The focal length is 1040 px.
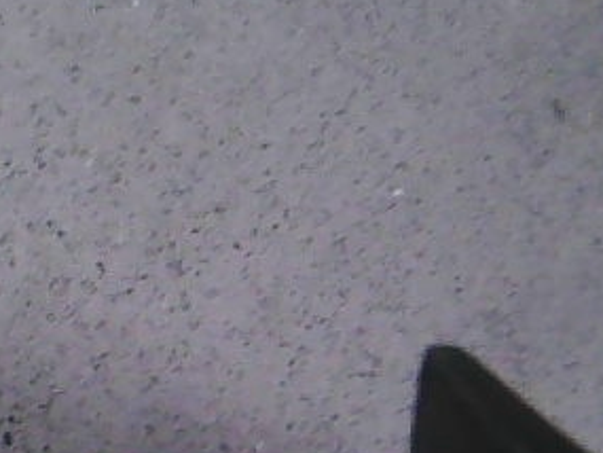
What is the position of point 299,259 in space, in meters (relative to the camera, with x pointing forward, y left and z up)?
(0.368, 0.001, -0.011)

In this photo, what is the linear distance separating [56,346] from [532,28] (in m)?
0.250

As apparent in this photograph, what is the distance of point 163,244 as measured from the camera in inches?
13.74

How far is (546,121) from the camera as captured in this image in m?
0.438

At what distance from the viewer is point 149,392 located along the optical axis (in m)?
0.329

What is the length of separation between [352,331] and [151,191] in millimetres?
84

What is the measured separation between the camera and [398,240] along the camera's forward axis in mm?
387

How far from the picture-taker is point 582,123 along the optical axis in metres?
0.444

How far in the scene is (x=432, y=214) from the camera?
1.304 ft

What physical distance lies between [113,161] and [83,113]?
2.0cm

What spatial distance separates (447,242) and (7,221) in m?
0.162

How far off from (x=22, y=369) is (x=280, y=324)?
0.291 ft

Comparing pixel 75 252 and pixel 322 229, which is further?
pixel 322 229

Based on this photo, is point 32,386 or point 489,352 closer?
point 32,386

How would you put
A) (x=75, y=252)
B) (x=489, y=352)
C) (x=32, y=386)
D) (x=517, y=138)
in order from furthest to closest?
1. (x=517, y=138)
2. (x=489, y=352)
3. (x=75, y=252)
4. (x=32, y=386)

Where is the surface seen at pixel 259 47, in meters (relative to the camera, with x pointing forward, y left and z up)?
(0.394, 0.016, 0.068)

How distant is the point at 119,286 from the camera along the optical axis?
0.337 meters

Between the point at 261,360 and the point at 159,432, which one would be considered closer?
the point at 159,432

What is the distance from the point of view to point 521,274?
0.403 meters

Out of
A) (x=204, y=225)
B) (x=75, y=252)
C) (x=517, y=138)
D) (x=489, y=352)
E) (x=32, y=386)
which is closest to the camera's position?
(x=32, y=386)

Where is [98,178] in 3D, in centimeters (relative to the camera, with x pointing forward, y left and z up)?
(34.8, 6.9, 1.6)

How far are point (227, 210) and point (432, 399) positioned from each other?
25.8cm

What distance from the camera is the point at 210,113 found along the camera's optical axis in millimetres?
375
